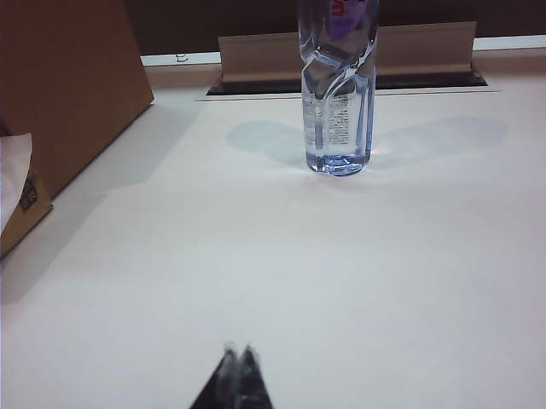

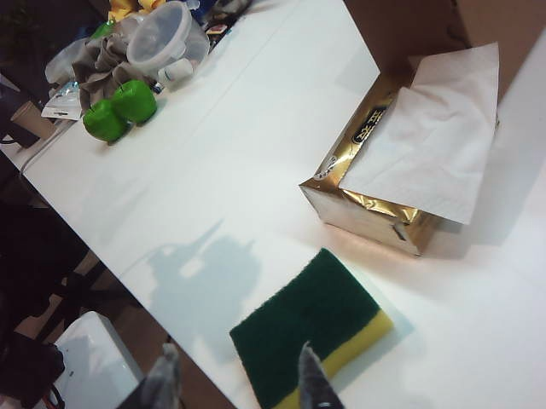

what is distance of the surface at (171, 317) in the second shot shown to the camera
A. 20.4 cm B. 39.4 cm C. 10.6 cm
B
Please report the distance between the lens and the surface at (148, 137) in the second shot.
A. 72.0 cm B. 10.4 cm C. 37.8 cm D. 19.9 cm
A
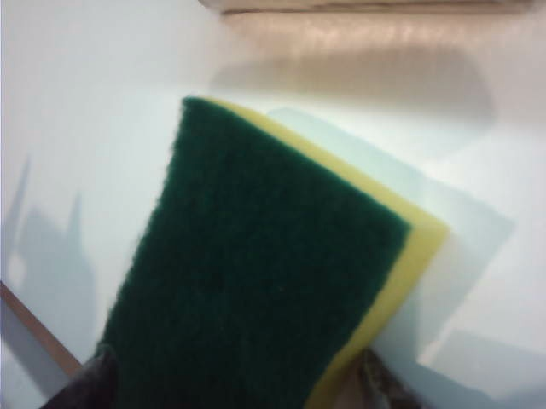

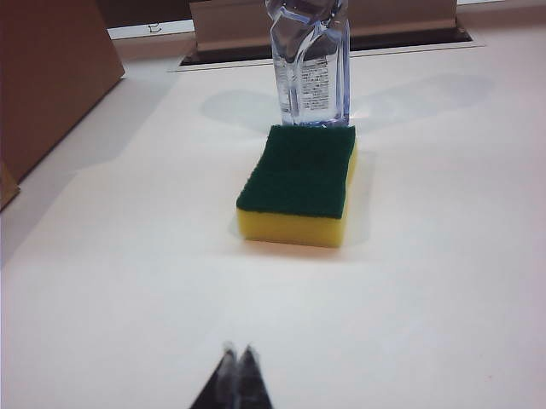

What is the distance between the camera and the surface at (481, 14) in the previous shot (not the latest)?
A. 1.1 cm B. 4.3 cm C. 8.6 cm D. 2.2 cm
C
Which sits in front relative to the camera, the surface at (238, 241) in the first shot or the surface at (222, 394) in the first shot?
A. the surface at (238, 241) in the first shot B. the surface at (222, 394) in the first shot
B
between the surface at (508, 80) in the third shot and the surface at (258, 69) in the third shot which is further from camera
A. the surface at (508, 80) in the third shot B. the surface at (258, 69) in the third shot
B
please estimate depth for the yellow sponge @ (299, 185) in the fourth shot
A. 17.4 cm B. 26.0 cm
B
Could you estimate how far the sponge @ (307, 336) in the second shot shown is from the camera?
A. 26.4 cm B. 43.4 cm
A
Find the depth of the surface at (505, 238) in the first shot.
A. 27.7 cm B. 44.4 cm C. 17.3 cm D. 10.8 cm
A
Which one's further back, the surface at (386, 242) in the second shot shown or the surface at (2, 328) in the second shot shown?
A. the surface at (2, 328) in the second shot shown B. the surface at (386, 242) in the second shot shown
A
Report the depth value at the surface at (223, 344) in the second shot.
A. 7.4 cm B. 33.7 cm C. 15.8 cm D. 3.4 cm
B
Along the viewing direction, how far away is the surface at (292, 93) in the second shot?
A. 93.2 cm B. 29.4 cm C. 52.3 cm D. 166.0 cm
C
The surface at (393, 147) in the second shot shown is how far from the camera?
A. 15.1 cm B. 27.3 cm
B
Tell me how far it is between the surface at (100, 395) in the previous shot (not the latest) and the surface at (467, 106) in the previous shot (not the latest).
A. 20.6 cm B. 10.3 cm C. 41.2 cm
B
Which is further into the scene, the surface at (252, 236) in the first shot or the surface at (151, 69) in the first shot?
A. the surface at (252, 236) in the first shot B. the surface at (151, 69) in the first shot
B
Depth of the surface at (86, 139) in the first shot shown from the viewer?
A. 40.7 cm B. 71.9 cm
A
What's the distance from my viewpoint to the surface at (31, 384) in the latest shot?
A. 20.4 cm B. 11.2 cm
A
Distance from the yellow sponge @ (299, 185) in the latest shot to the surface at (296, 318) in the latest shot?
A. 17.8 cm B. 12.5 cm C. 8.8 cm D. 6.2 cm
C
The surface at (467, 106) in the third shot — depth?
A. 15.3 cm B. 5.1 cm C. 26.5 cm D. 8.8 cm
D
